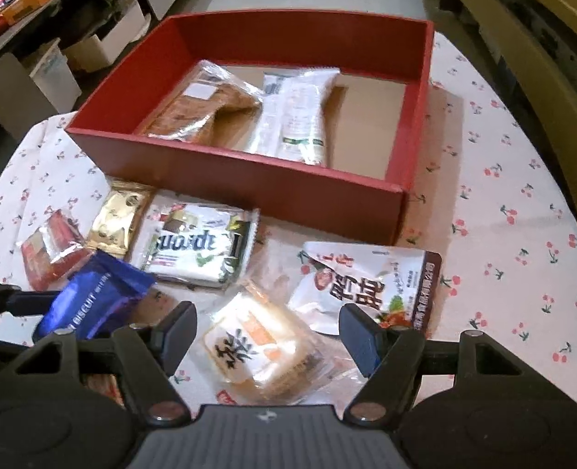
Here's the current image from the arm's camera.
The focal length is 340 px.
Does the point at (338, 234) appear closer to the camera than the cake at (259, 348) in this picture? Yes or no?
no

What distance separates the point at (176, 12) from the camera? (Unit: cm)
about 111.7 cm

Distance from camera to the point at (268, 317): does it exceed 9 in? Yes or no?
no

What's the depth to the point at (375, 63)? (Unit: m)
about 0.289 m

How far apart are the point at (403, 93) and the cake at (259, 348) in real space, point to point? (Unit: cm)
about 24.9 cm

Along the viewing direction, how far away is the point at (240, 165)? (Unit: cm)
about 19.7 cm

